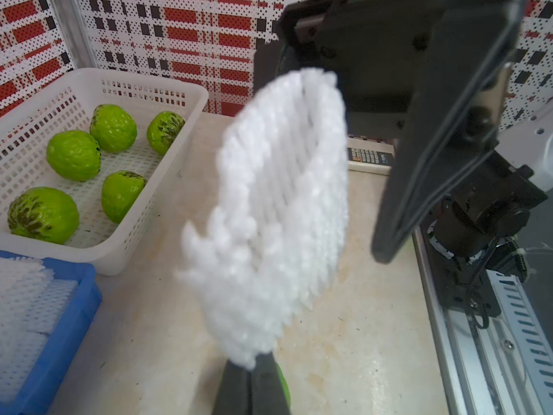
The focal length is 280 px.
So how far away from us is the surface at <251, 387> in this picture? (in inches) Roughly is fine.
3 inches.
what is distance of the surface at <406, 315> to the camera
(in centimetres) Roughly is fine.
38 centimetres.
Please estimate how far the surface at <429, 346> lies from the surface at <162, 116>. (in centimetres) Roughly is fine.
49 centimetres.
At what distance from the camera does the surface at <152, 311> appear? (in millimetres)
329 millimetres.
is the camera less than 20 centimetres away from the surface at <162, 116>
No.
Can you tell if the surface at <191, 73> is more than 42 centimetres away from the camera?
Yes.
